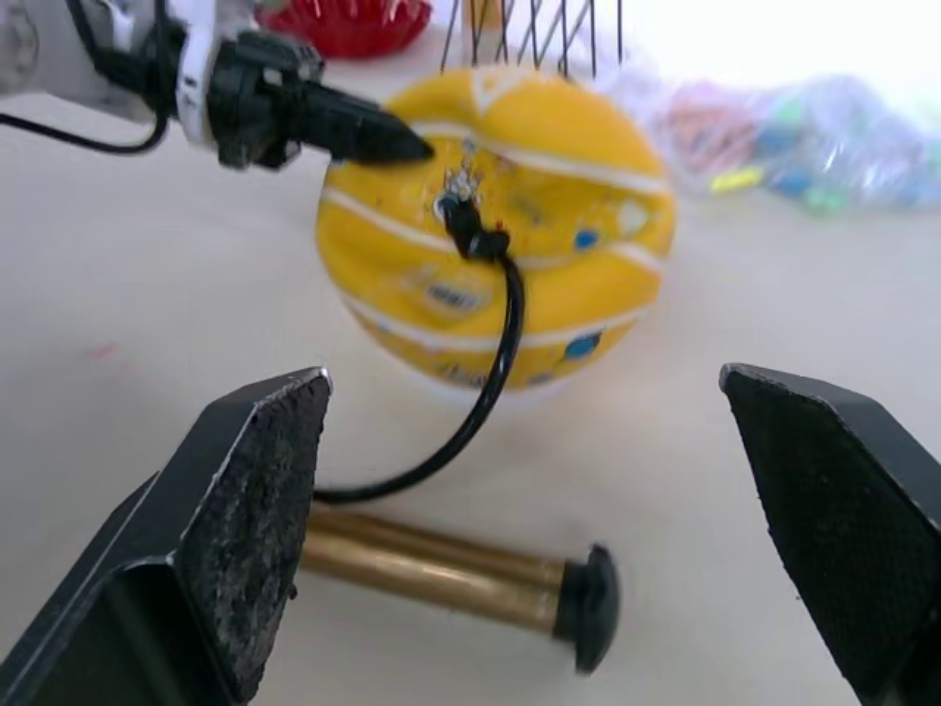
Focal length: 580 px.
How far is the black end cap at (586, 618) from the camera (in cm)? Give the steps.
Real size ≈ 4.9 cm
Edges: (577, 670), (600, 545)
Apparent size = sqrt((600 - 577)^2 + (670 - 545)^2) = 127 px
Distance from the camera = focal length * real size / apparent size = 580 * 4.9 / 127 = 22.4 cm
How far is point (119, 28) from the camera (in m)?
0.261
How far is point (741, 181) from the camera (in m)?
0.483
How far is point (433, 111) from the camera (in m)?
0.292
